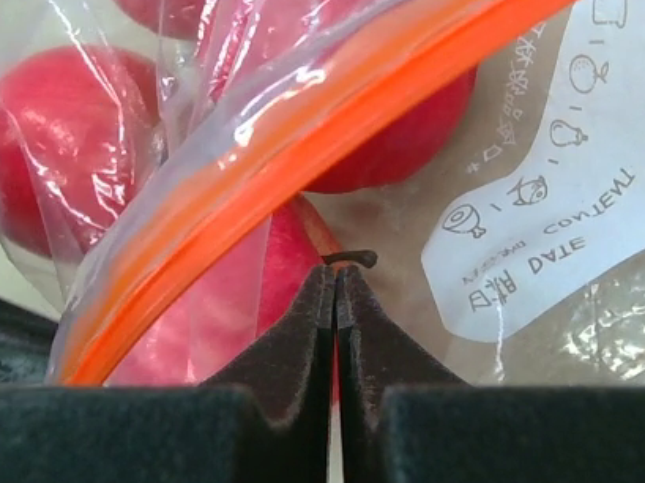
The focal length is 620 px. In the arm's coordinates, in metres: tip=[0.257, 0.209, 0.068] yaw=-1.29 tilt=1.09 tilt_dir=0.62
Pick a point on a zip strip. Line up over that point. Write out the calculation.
Zip strip: at (409, 62)
Spot straight below the gripper: (335, 277)
Gap right in the picture ≈ 0.043 m
Gap up in the picture ≈ 0.032 m
Picture right, in the arm's axes = (cos(yaw), sin(yaw)) = (cos(-1.29), sin(-1.29)) = (0.277, -0.961)
Picture up, in the arm's axes = (-sin(yaw), cos(yaw)) = (0.961, 0.277)
Move = gap right * picture right + gap up * picture up = 0.043 * (0.277, -0.961) + 0.032 * (0.961, 0.277) = (0.043, -0.032) m
Target = tip + move = (0.257, 0.209) + (0.043, -0.032) = (0.300, 0.177) m
Length of the move = sqrt(0.043^2 + (-0.032)^2) = 0.054 m
Lined up before moving (within 0.02 m)? 0.054 >= 0.02, so no
